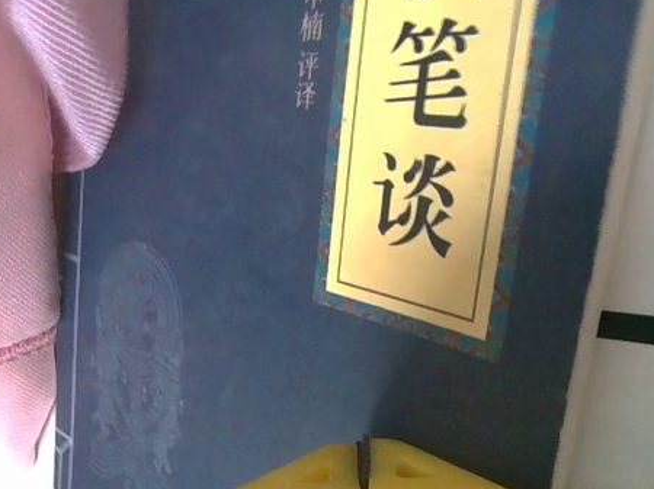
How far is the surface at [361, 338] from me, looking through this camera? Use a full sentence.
The estimated depth of the surface at [361, 338] from the camera is 9.5 centimeters.
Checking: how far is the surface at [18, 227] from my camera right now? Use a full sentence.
The camera's distance to the surface at [18, 227] comes out to 13.8 centimeters.
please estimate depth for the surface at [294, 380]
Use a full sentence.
The surface at [294, 380] is at a depth of 10.5 centimeters.
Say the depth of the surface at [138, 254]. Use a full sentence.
The z-distance from the camera to the surface at [138, 254] is 13.1 centimeters.
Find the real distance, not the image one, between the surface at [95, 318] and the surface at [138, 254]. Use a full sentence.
A string stretched from the surface at [95, 318] to the surface at [138, 254] would measure 2.5 centimeters.
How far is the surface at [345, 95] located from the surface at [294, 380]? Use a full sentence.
The real-world distance between the surface at [345, 95] and the surface at [294, 380] is approximately 5.1 centimeters.
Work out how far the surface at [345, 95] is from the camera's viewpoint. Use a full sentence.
The surface at [345, 95] has a depth from the camera of 9.4 centimeters.
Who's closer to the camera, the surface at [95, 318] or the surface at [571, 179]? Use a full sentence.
From the camera's viewpoint, the closer of the surface at [95, 318] and the surface at [571, 179] is the surface at [571, 179].
